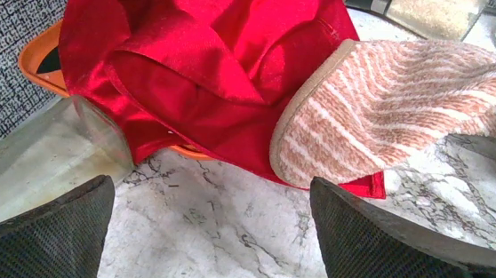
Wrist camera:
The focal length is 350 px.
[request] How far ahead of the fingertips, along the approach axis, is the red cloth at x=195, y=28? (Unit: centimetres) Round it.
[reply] 13 cm
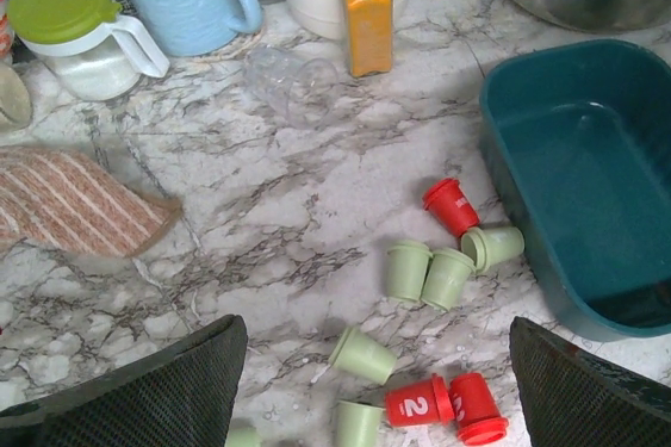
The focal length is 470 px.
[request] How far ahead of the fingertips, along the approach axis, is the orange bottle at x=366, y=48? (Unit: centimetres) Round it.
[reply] 35 cm
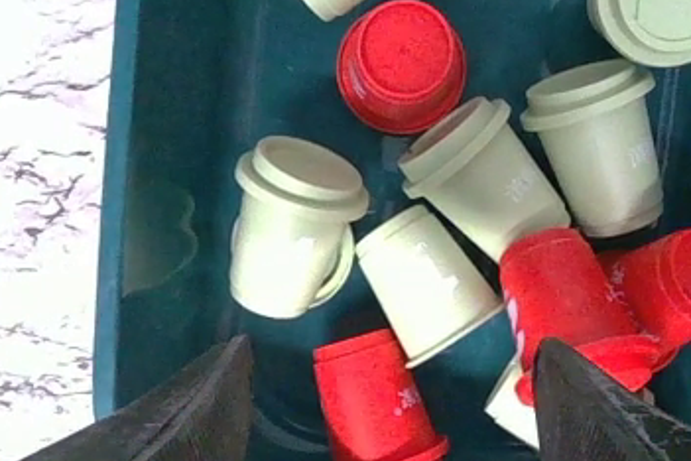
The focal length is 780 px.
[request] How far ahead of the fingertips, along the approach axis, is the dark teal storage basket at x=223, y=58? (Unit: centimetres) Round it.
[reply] 11 cm
